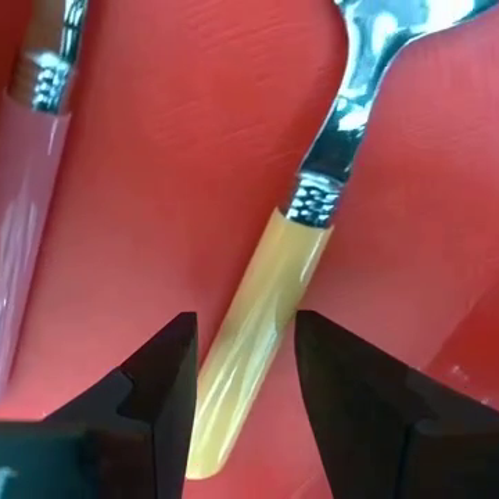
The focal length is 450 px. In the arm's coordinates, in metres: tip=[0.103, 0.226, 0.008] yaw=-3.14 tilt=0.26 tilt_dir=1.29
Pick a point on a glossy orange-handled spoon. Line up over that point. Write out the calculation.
Glossy orange-handled spoon: pixel (275, 297)
Where the gripper would land: (245, 329)
Gap right in the picture ≈ 0.006 m
Gap up in the picture ≈ 0.011 m
Picture right, in the arm's axes = (cos(yaw), sin(yaw)) = (cos(-3.14), sin(-3.14)) = (-1.000, -0.002)
Picture up, in the arm's axes = (-sin(yaw), cos(yaw)) = (0.002, -1.000)
Move = gap right × picture right + gap up × picture up = 0.006 × (-1.000, -0.002) + 0.011 × (0.002, -1.000) = (-0.006, -0.011) m
Goal = tip + move = (0.103, 0.226) + (-0.006, -0.011) = (0.097, 0.215) m
Length of the move = √((-0.006)² + (-0.011)²) = 0.013 m
Lined up before the move (within 0.02 m)? 0.013 < 0.02, so yes
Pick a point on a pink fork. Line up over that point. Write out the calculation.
Pink fork: pixel (11, 270)
Where the gripper would land: (245, 329)
Gap right in the picture ≈ -0.055 m
Gap up in the picture ≈ 0.015 m
Picture right, in the arm's axes = (cos(yaw), sin(yaw)) = (cos(-3.14), sin(-3.14)) = (-1.000, -0.002)
Picture up, in the arm's axes = (-sin(yaw), cos(yaw)) = (0.002, -1.000)
Move = gap right × picture right + gap up × picture up = -0.055 × (-1.000, -0.002) + 0.015 × (0.002, -1.000) = (0.055, -0.015) m
Goal = tip + move = (0.103, 0.226) + (0.055, -0.015) = (0.158, 0.211) m
Length of the move = √(0.055² + (-0.015)²) = 0.057 m
Lined up before the move (within 0.02 m)? 0.057 ≥ 0.02, so no
